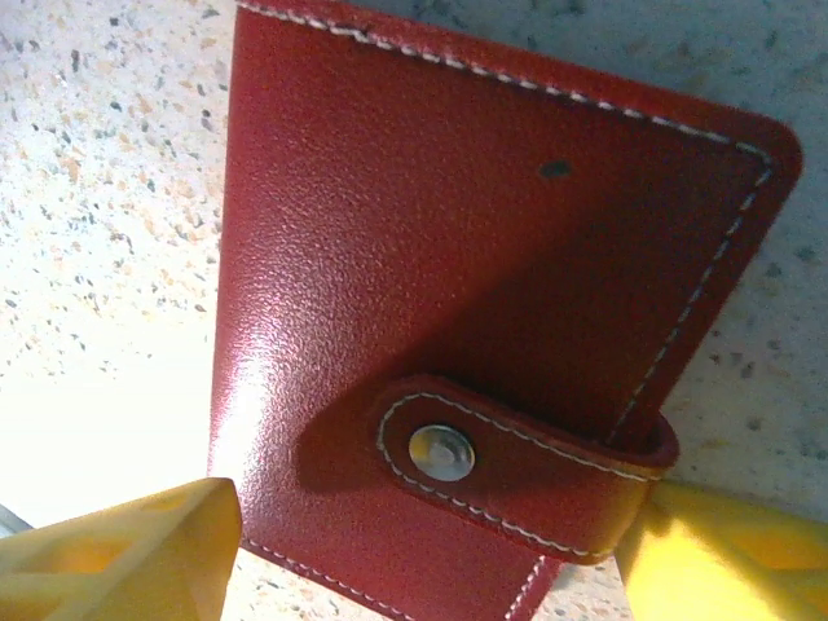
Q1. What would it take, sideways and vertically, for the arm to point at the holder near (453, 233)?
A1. 0.3 cm right and 5.3 cm up.

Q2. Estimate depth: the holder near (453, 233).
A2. 6.5 cm.

